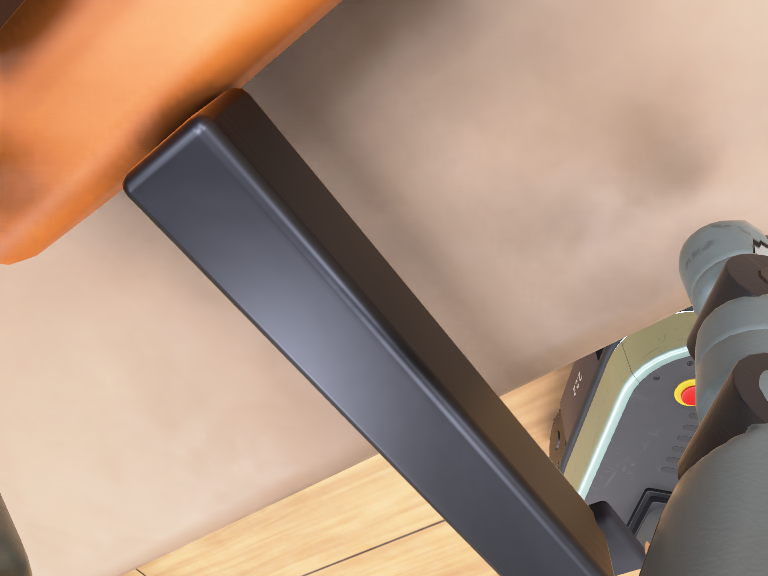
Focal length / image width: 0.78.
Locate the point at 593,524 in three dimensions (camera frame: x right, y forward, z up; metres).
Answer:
(0.052, 0.151, -0.059)

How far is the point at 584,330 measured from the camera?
17.4 cm

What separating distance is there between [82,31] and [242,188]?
36mm

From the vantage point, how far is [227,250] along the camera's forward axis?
0.104 meters

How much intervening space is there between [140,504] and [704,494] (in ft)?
0.748

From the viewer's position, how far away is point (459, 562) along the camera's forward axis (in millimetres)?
1490

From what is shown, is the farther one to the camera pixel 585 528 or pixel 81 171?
pixel 585 528

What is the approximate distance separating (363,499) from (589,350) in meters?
1.325

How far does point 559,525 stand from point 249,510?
14.5cm

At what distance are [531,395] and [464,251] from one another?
3.555 ft

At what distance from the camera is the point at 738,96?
137mm

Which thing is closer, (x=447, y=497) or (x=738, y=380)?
(x=738, y=380)

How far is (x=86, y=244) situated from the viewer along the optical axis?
181 millimetres

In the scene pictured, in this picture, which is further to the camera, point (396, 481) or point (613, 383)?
point (396, 481)

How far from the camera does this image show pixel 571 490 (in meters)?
0.149

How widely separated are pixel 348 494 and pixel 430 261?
4.396 feet

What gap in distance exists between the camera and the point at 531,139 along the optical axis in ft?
0.484

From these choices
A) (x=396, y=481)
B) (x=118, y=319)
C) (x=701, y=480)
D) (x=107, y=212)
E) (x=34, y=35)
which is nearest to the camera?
(x=701, y=480)

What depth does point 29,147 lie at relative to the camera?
11.0 centimetres

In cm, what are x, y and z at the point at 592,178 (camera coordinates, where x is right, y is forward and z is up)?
(5.2, 15.1, 2.7)

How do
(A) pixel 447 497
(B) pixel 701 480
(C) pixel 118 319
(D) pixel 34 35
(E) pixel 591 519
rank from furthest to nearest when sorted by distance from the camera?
(C) pixel 118 319, (E) pixel 591 519, (A) pixel 447 497, (D) pixel 34 35, (B) pixel 701 480

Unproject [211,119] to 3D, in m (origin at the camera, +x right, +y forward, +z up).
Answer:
(-0.027, 0.095, 0.026)

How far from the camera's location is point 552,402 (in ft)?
3.919
